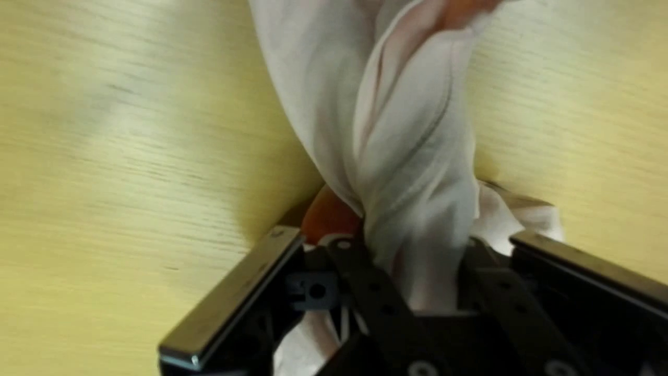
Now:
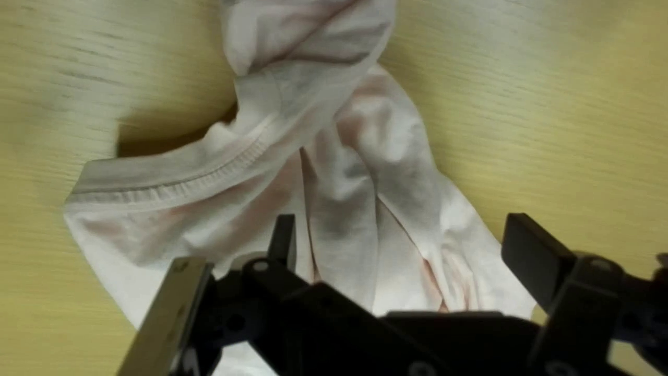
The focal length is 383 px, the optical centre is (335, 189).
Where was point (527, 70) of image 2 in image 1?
[555, 49]
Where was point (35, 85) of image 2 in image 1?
[30, 45]
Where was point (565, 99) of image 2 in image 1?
[598, 83]
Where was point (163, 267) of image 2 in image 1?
moved
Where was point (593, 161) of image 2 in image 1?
[627, 155]
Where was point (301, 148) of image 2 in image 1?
moved
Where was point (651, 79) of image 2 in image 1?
out of view
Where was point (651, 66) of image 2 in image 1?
out of view
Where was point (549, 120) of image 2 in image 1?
[579, 107]
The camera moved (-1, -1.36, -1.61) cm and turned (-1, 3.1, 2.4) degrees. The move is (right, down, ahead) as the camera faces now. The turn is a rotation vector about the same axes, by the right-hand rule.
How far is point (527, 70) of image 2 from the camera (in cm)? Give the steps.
Match in image 1: (555, 49)
Lens distortion: small
With the camera's turn undone = (555, 49) rotated by (1, -3.1, -2.4) degrees = (524, 37)
Shift in y = 37 - 70 = -33 px
Pixels from centre = 37 - 189 = -152 px
Depth = (focal length * move down - pixels from centre * move ahead) / shift = (383 * (-1.36) - (-152) * (-1.61)) / (-33) = (-520.88 - 244.72) / (-33) = -765.6 / (-33) = 23.2 cm
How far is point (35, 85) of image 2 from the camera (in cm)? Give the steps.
Match in image 1: (30, 45)
Lens distortion: small
With the camera's turn undone = (30, 45) rotated by (1, -3.1, -2.4) degrees = (-14, 44)
Shift in x = -14 - 35 = -49 px
Pixels from centre = -14 - 335 = -349 px
Depth = (focal length * move right - pixels from centre * move ahead) / shift = (383 * (-1) - (-349) * (-1.61)) / (-49) = (-383 - 561.89) / (-49) = -944.89 / (-49) = 19.3 cm
